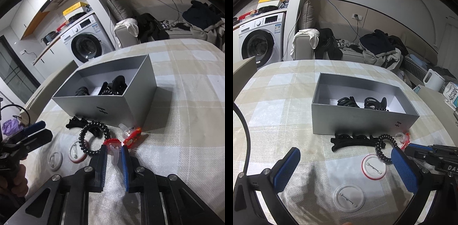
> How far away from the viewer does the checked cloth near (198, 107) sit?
11.7 centimetres
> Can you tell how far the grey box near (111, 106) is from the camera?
11.9 centimetres
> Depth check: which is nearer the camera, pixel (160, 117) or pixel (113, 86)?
Pixel (160, 117)
